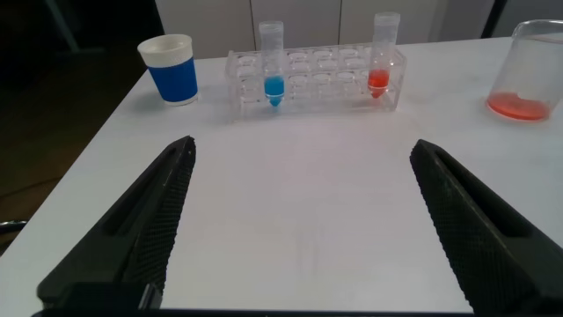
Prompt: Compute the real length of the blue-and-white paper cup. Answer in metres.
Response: 0.108m

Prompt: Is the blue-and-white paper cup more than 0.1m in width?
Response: no

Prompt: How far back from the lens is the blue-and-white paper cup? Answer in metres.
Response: 0.395m

